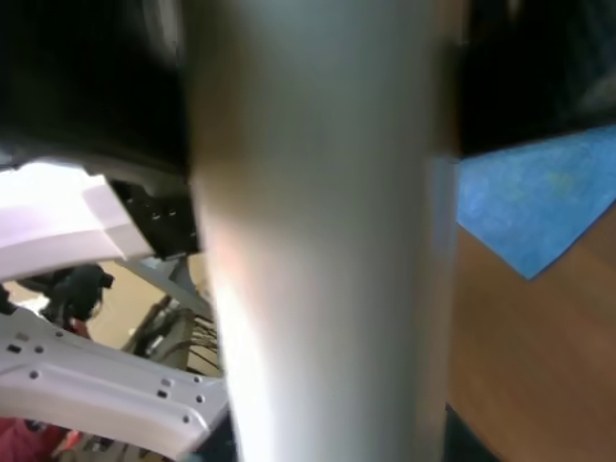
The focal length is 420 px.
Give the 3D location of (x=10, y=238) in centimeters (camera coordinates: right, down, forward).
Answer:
(-15.3, 0.4, 22.7)

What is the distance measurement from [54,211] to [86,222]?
17 millimetres

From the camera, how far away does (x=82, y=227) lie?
0.219 metres

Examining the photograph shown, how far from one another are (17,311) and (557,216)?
1.645 ft

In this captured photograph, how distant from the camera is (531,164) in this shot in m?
0.511

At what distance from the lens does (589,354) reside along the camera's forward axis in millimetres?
332

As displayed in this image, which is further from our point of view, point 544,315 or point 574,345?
point 544,315

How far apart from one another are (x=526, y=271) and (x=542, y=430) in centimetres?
16.1

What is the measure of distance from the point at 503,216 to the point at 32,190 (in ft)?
1.528

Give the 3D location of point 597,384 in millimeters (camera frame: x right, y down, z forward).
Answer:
(230, 122, 315)

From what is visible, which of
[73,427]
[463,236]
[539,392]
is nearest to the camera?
[73,427]

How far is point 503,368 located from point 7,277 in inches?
15.39

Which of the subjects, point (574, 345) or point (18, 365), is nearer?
point (18, 365)

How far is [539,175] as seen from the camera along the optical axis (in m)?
0.491

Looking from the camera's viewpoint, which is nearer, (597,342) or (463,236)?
(597,342)

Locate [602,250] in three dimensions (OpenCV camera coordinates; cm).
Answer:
(28.0, 1.9, 37.7)

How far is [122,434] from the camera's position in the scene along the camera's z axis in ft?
1.054

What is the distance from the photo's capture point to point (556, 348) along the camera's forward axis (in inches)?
13.99

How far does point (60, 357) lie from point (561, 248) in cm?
45.0

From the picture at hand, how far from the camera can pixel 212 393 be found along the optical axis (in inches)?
13.76

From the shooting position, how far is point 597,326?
0.340m

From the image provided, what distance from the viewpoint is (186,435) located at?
0.323 metres

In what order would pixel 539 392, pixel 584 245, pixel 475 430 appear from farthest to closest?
pixel 584 245
pixel 475 430
pixel 539 392
